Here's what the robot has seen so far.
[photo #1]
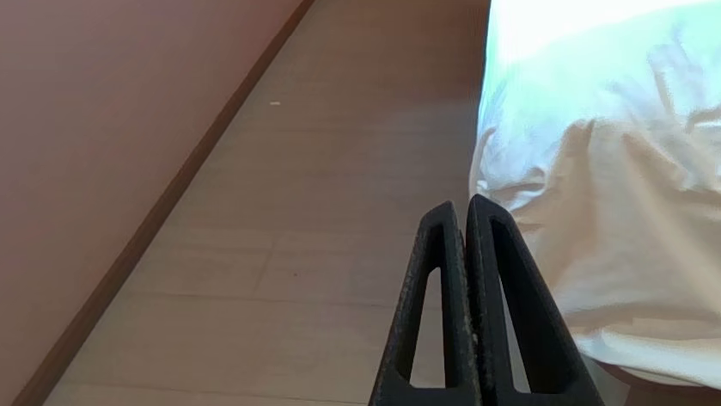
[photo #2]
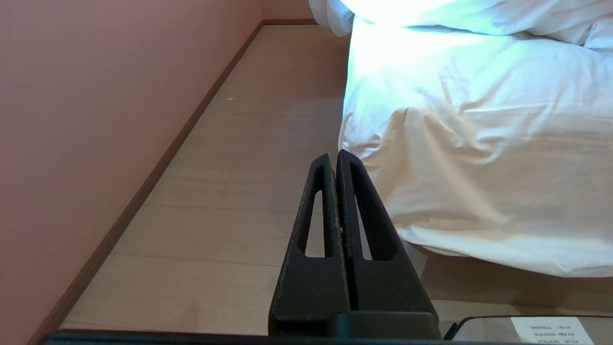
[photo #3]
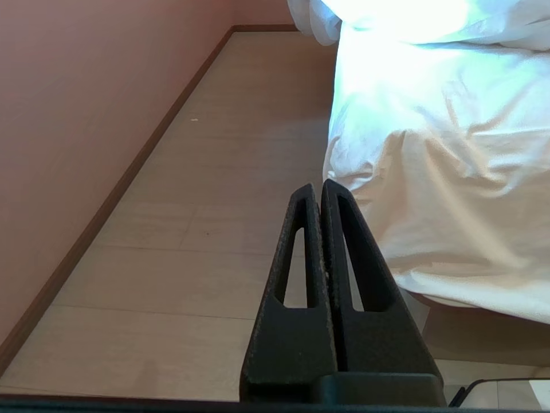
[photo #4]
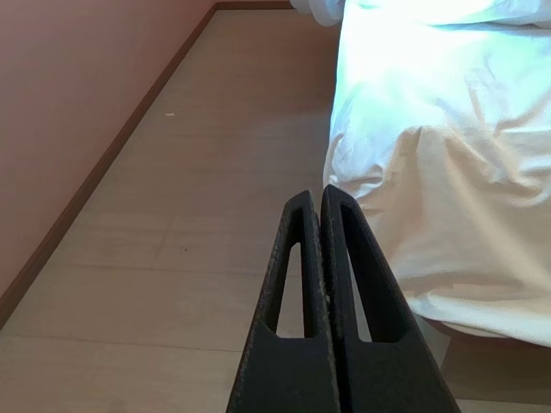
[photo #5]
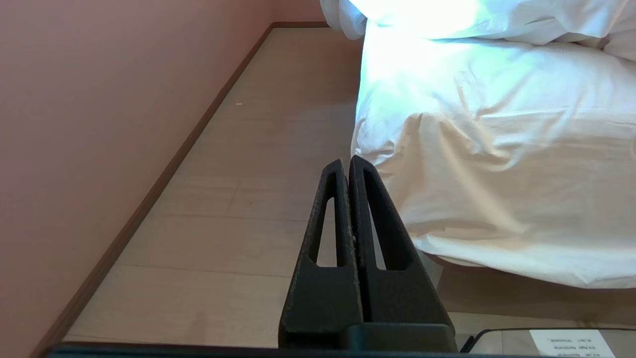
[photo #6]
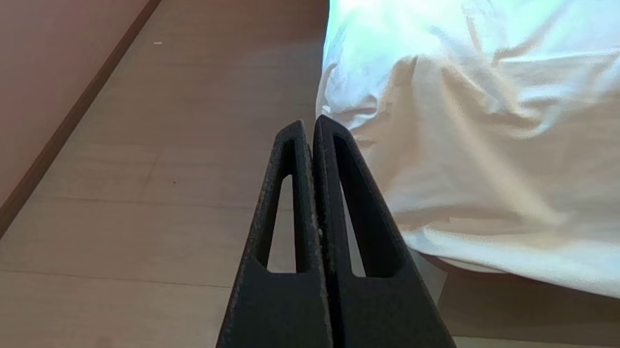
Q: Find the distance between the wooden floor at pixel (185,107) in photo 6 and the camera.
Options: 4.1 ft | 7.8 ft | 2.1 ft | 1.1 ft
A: 4.1 ft
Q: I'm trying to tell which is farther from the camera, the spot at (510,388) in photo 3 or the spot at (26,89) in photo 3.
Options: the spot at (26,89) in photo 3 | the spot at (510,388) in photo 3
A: the spot at (26,89) in photo 3
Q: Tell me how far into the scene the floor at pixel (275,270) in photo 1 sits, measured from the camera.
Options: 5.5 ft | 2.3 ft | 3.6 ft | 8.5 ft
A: 3.6 ft
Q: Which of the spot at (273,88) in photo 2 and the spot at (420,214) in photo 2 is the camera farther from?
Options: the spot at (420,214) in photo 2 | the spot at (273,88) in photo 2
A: the spot at (273,88) in photo 2
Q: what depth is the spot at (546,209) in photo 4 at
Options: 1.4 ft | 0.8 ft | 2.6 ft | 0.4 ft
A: 1.4 ft
